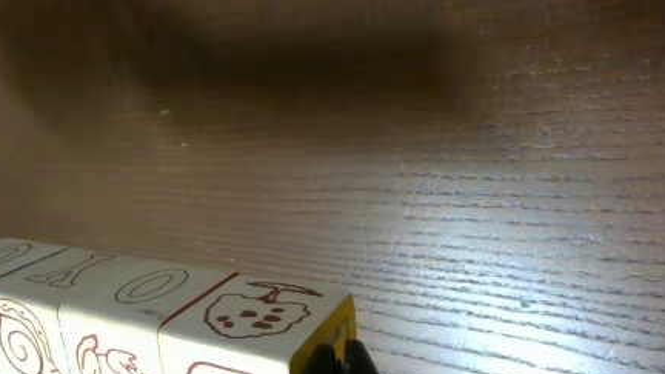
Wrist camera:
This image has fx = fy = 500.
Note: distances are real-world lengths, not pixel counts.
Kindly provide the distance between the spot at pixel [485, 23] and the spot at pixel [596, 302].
roughly 9.6 centimeters
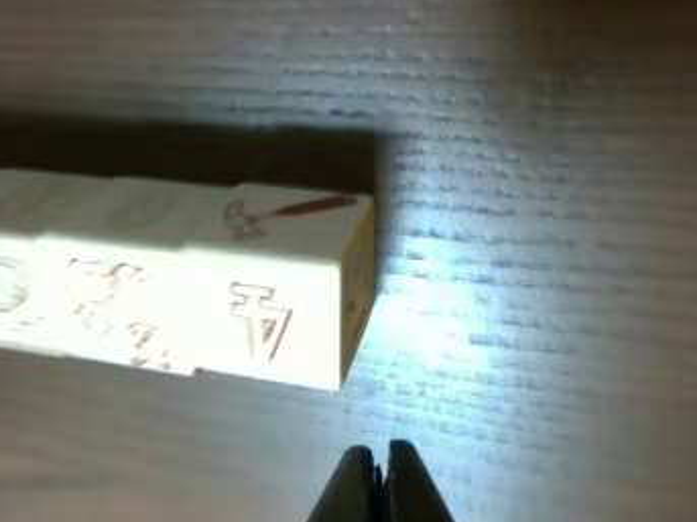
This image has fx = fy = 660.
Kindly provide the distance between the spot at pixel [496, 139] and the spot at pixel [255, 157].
roughly 5.0 centimeters
